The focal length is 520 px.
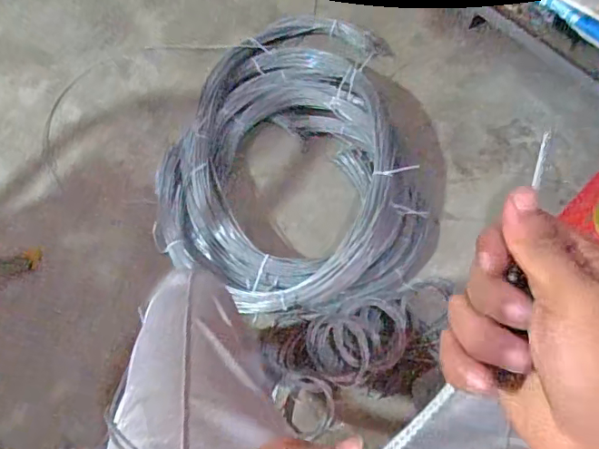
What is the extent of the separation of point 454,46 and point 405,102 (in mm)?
355

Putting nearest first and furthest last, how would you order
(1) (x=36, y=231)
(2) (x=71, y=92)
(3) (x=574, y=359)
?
(3) (x=574, y=359)
(1) (x=36, y=231)
(2) (x=71, y=92)

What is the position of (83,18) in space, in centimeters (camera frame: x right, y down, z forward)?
(-61.1, -58.2, 147.5)

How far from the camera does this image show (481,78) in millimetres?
1469

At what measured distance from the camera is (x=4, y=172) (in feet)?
4.304

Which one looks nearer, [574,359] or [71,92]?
[574,359]

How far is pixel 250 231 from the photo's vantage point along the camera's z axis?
4.189 ft

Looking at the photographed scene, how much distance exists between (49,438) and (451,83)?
136.9cm

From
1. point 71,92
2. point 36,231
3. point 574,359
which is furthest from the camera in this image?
point 71,92

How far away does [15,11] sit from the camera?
1442 mm

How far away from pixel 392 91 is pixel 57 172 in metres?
0.853

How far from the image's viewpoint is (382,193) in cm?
107.6

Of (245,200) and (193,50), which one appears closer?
(245,200)

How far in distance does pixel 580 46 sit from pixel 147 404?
124.3cm

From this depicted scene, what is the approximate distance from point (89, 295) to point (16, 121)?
52.1 centimetres

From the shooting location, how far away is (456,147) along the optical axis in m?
1.263

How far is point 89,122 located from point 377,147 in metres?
0.764

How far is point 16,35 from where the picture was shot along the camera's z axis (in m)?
1.437

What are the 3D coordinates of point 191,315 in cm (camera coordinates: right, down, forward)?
(-12.0, 10.0, 57.7)

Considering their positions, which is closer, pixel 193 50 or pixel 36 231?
pixel 36 231

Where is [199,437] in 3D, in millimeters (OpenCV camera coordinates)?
(-90, 191, 468)

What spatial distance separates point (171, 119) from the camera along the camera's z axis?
1413 millimetres

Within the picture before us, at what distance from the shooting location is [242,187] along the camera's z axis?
4.179 ft
